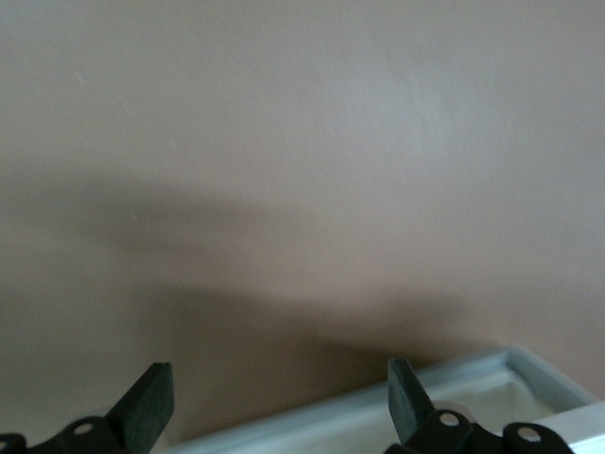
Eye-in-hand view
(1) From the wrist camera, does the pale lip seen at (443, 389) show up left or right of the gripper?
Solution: right
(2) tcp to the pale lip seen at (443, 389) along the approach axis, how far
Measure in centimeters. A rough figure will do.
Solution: 8 centimeters
